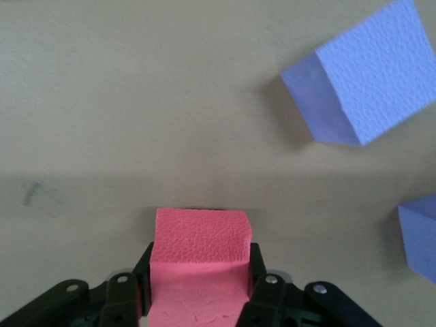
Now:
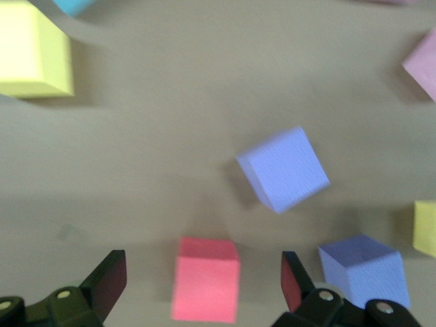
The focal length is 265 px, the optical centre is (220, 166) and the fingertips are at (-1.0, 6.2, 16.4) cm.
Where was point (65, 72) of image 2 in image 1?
out of view
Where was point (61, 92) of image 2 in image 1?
out of view
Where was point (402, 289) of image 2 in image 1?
out of view
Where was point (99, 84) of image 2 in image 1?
out of view
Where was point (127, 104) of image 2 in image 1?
out of view
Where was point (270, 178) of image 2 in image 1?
[353, 84]
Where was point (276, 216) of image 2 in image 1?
[339, 164]
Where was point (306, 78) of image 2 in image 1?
out of view
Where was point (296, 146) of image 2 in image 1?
[398, 27]
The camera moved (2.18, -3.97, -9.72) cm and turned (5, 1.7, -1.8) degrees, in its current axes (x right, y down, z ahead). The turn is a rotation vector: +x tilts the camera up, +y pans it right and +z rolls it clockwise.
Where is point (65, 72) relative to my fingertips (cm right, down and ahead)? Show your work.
Same point in image 1: out of view, so can't triangulate
Depth by eye: about 26.4 cm
Right of the camera: about -15.6 cm
Down from the camera: about -9.5 cm
Offset = (right, down, depth) - fingertips = (-15.6, -9.5, 26.4) - (-1.0, 6.2, 16.4) = (-14.6, -15.7, 10.0) cm
Between the fingers? no
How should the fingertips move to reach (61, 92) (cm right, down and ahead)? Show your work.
Same point in image 1: out of view, so can't triangulate
Depth by eye: about 26.2 cm
Right of the camera: about -15.9 cm
Down from the camera: about -7.4 cm
Offset = (right, down, depth) - fingertips = (-15.9, -7.4, 26.2) - (-1.0, 6.2, 16.4) = (-14.9, -13.6, 9.8) cm
Between the fingers? no
